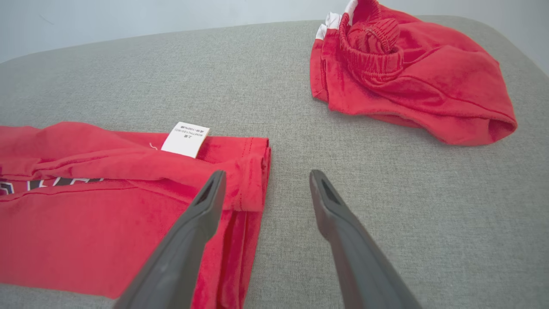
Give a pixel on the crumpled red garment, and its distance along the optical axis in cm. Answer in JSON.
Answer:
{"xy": [407, 73], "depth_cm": 15.9}

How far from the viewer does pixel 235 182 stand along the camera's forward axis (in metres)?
0.135

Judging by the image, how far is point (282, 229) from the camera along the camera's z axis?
14.8cm

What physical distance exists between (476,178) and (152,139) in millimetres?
258

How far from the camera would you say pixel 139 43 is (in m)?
0.341

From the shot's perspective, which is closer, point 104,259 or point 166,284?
point 166,284

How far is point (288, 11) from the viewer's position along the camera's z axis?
45.7cm

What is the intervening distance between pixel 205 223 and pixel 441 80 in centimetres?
18.8

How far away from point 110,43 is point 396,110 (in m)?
0.455

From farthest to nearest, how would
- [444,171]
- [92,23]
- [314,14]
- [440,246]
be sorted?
[92,23] > [314,14] > [444,171] > [440,246]

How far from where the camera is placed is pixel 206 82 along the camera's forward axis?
9.40 inches

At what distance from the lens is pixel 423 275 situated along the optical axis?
4.99 inches

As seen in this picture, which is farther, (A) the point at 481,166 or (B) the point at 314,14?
(B) the point at 314,14

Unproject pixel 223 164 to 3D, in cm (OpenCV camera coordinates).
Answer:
(-3.4, 0.7, 14.6)

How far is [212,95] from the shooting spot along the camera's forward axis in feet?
0.734

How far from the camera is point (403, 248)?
0.135 metres

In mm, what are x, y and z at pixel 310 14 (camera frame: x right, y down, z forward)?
(80, -305, 456)

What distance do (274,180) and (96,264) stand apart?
137 millimetres
